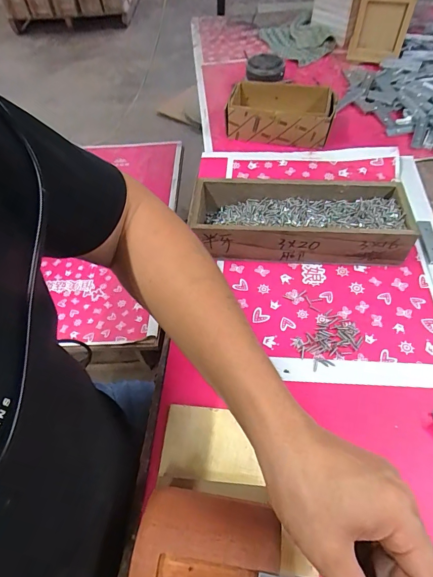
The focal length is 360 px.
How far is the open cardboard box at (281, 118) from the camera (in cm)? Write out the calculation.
Edge pixels: (226, 107), (333, 119)
Actual size ≈ 19.9 cm
Size in the image = √((333 - 226)² + (119 - 107)²) = 108 px
Depth = focal length · actual size / size in the image = 360 · 19.9 / 108 = 66.3 cm
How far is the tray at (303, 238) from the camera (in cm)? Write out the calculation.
Edge pixels: (187, 219), (415, 225)
Actual size ≈ 31.7 cm
Size in the image = √((415 - 187)² + (225 - 219)²) = 228 px
Depth = focal length · actual size / size in the image = 360 · 31.7 / 228 = 50.1 cm
